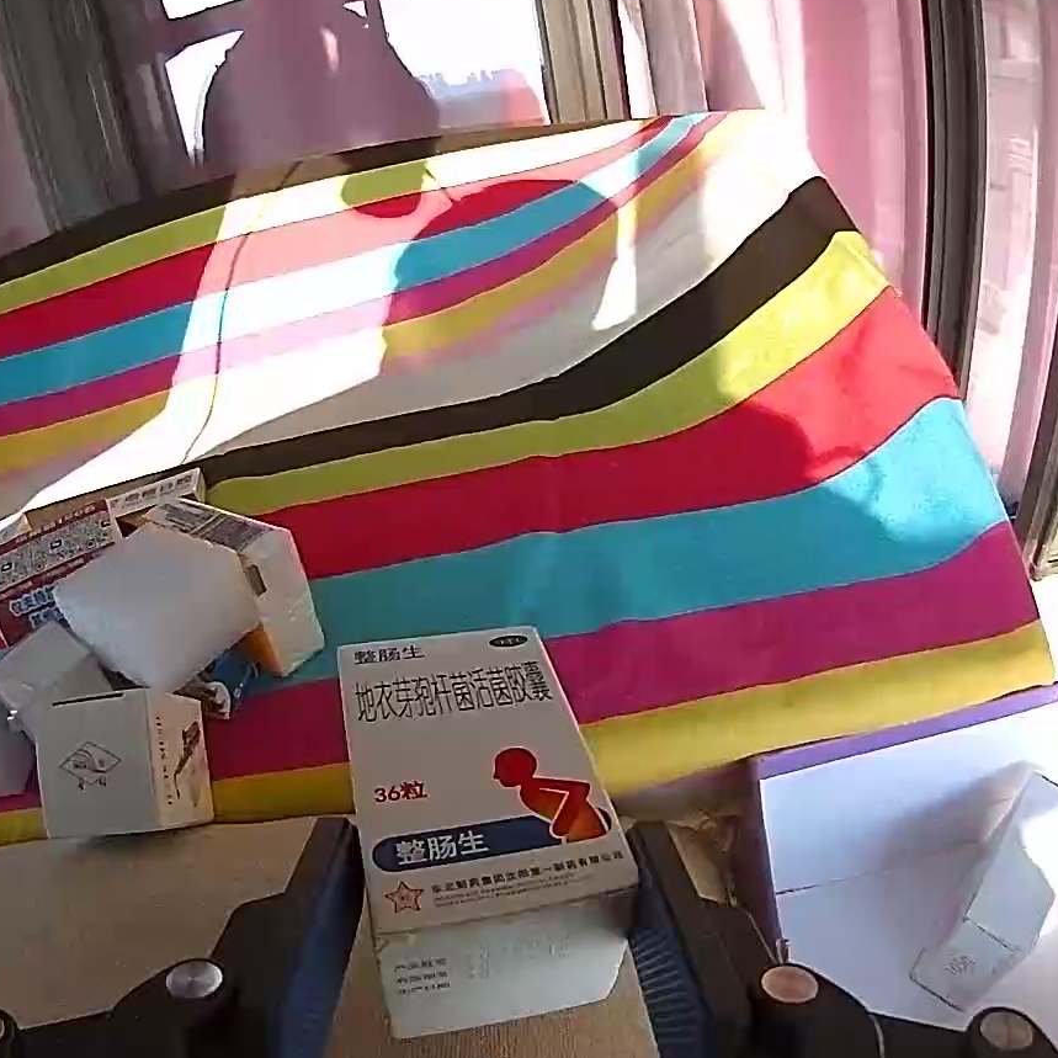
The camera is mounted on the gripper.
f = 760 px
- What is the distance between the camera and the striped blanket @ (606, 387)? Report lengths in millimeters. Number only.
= 399
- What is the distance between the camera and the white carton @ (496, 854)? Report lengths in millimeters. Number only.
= 108
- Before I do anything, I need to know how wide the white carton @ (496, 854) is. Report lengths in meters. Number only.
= 0.039
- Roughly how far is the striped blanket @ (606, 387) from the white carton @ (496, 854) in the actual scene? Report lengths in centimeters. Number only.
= 34.2
